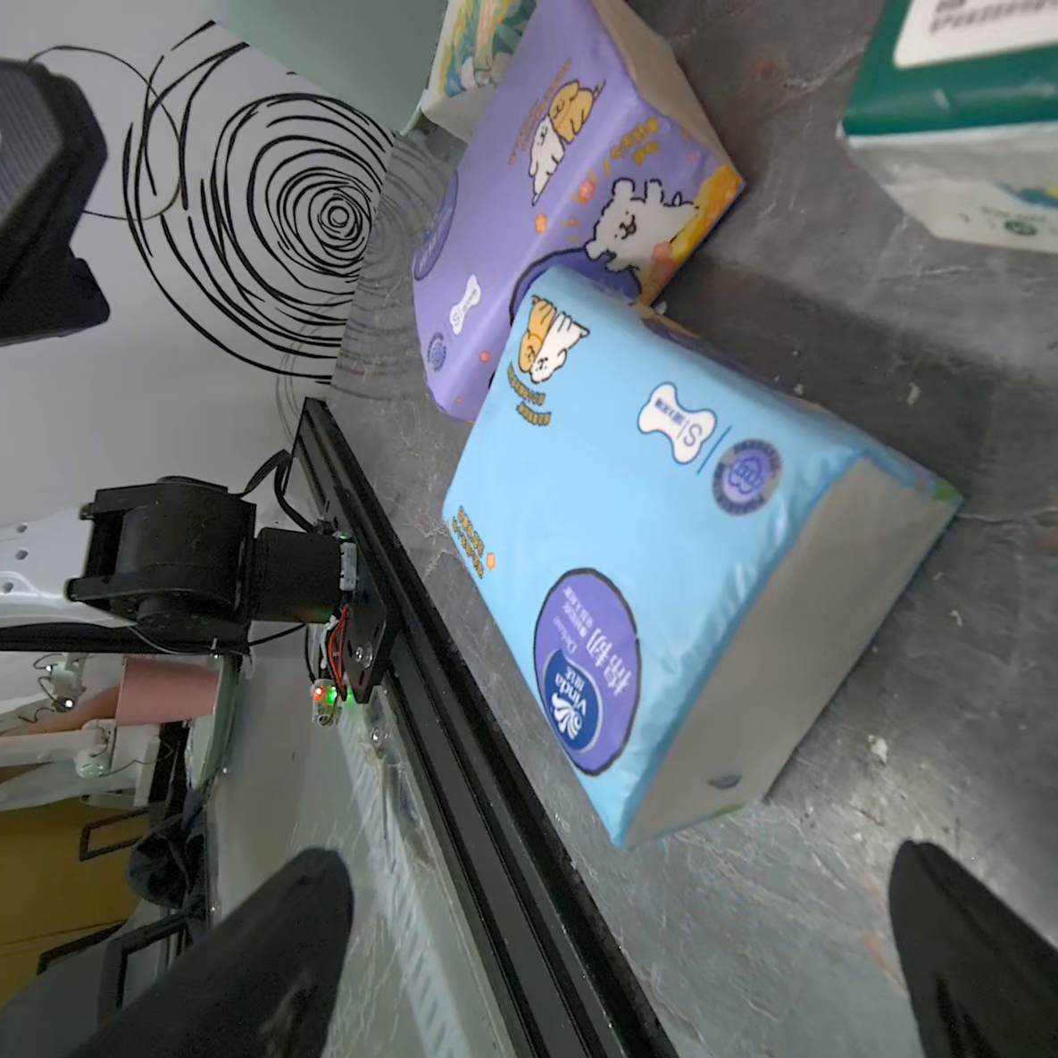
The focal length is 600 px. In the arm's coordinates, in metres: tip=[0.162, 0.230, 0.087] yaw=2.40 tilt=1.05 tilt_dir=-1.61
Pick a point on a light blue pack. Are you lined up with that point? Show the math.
Light blue pack: at (692, 533)
Spot straight below the gripper: (873, 817)
Offset right in the image ≈ -0.002 m
Offset up in the image ≈ 0.057 m
Image right, in the arm's axes = (cos(yaw), sin(yaw)) = (cos(2.40), sin(2.40)) = (-0.737, 0.675)
Image up, in the arm's axes = (-sin(yaw), cos(yaw)) = (-0.675, -0.737)
Move = offset right * image right + offset up * image up = -0.002 * (-0.737, 0.675) + 0.057 * (-0.675, -0.737) = (-0.037, -0.043) m
New position = tip + move = (0.162, 0.230) + (-0.037, -0.043) = (0.125, 0.187) m
Length of the move = sqrt((-0.037)^2 + (-0.043)^2) = 0.057 m
Lined up (within 0.02 m)? 0.057 >= 0.02, so no
